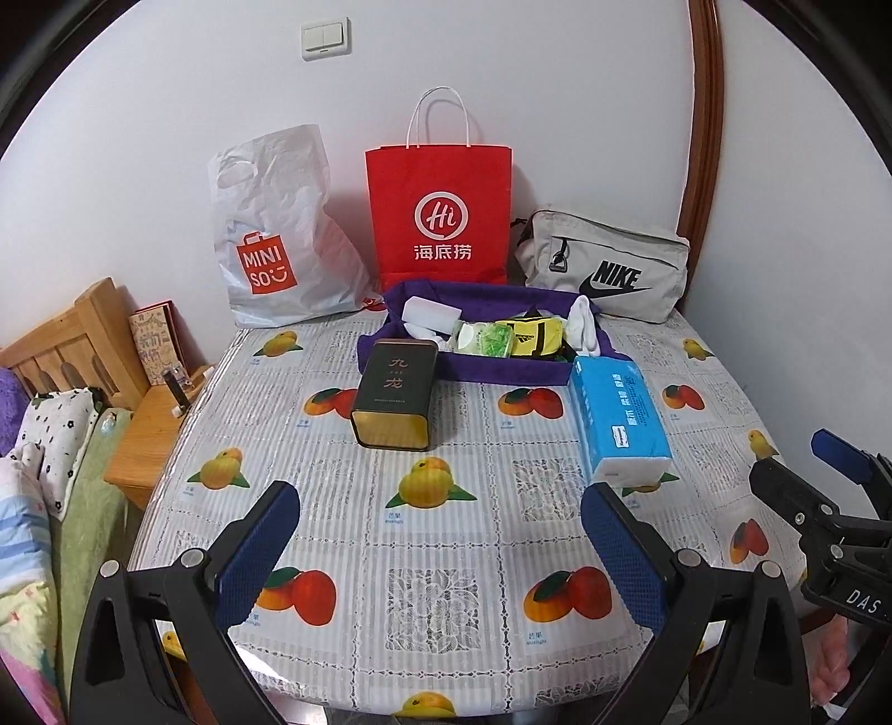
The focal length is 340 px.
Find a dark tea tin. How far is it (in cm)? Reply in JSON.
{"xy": [397, 394], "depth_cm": 34.7}
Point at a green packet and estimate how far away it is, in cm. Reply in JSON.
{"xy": [486, 341], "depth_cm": 45.1}
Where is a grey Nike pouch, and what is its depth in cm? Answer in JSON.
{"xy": [605, 268], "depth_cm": 53.3}
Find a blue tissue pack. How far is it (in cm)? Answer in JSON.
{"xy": [619, 421], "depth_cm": 32.1}
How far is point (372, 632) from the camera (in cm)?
22.9
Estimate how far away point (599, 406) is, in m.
0.340
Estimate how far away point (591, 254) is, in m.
0.532
